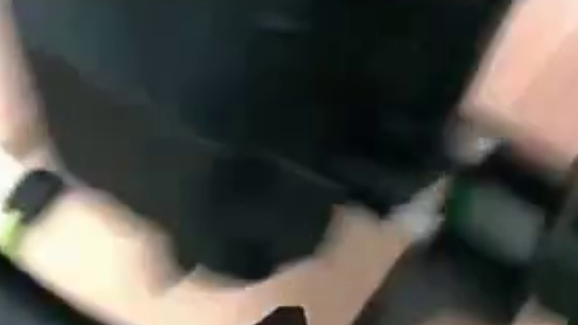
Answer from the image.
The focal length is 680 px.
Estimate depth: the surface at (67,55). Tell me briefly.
In camera coordinates, the surface at (67,55) has a depth of 92 mm.
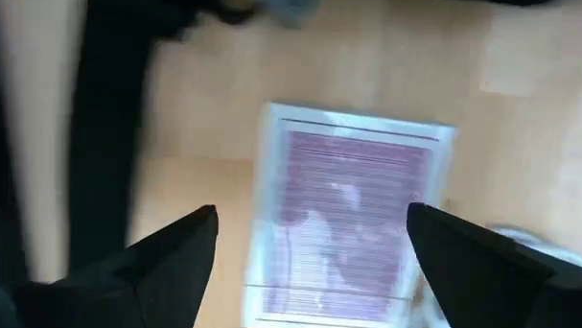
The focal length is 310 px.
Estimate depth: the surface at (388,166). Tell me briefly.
In camera coordinates, the surface at (388,166) has a depth of 134 mm.
